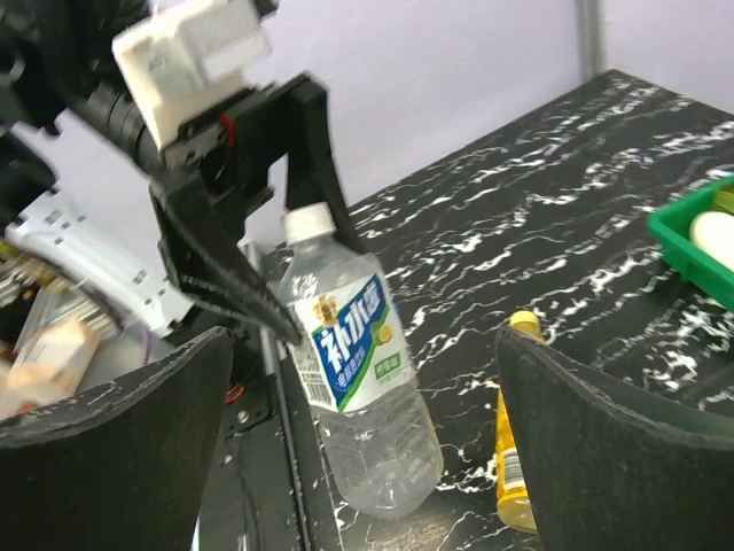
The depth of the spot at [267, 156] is 26.5 cm.
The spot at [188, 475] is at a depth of 11.1 cm.
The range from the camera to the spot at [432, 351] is 55.8 cm.
